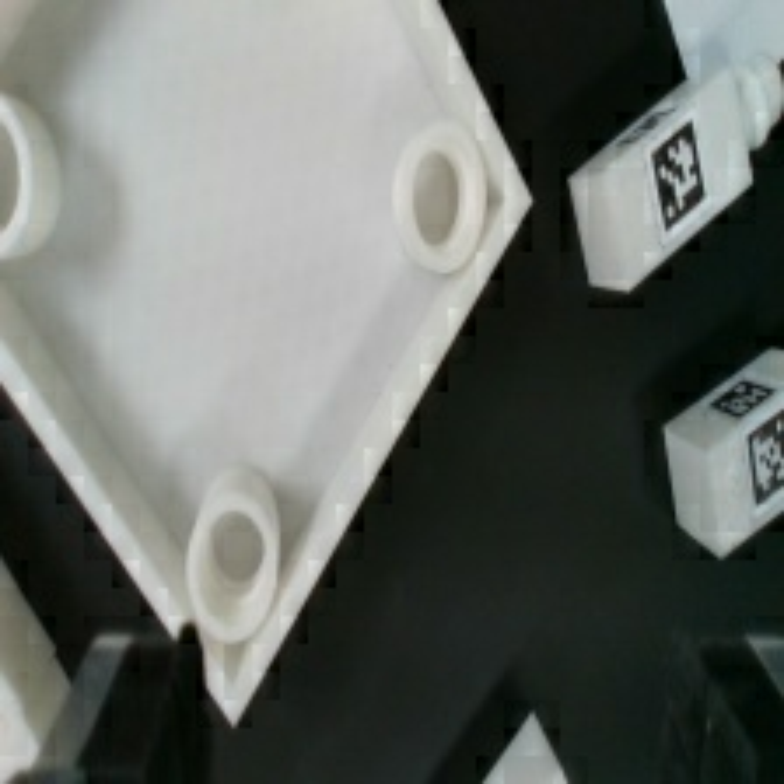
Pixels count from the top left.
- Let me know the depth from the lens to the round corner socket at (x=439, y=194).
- 9.1 inches.
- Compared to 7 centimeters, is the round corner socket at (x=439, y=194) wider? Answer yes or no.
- No.
